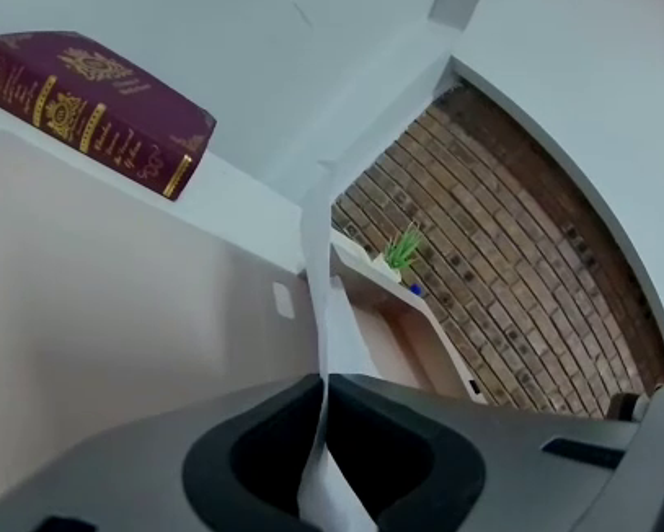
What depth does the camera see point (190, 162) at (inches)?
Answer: 6.5 inches
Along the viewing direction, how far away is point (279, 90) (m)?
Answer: 0.555 meters
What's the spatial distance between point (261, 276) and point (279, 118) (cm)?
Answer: 60.8 centimeters
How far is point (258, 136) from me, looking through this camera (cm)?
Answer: 63.5 centimeters
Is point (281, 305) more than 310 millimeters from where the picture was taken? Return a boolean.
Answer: False
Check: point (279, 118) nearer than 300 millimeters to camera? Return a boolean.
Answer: False
